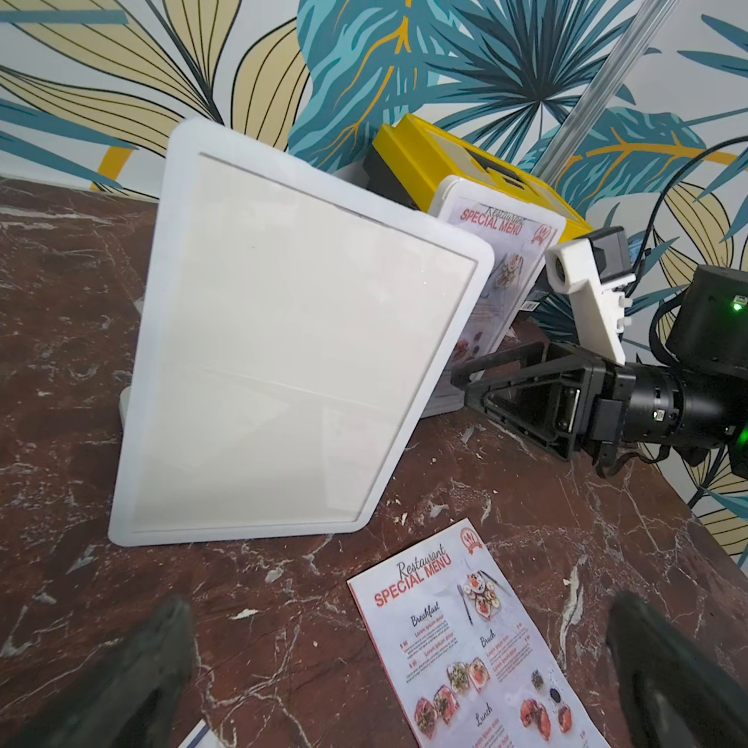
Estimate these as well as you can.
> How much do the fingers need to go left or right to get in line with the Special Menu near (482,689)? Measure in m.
0.059 metres to the right
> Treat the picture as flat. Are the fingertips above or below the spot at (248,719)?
above
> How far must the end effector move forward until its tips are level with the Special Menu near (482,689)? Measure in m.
about 0.109 metres
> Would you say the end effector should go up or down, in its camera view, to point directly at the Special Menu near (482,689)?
down
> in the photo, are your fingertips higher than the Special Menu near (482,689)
yes
